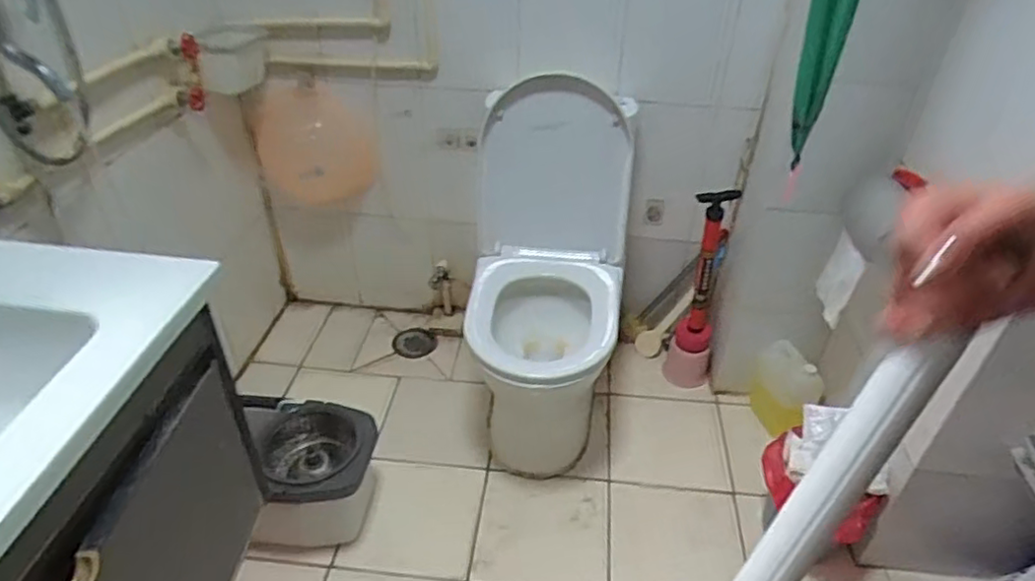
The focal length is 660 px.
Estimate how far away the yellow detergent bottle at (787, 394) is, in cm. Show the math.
Edges: (815, 365), (760, 422)
Physical size ≈ 20.5 cm
Apparent size = √((815 − 760)² + (422 − 365)²) = 79 px
Distance from the camera = focal length × physical size / apparent size = 660 × 20.5 / 79 = 171.3 cm
